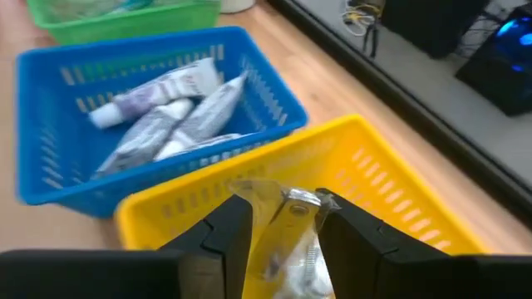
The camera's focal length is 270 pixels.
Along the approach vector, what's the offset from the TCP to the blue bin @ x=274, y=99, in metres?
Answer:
~0.101 metres
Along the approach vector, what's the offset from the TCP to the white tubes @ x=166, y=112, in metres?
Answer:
~0.098 metres
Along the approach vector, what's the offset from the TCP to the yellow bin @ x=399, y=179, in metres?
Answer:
~0.051 metres
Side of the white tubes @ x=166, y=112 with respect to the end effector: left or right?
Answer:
Left
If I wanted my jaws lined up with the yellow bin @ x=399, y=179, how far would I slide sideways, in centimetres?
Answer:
7.1 centimetres right
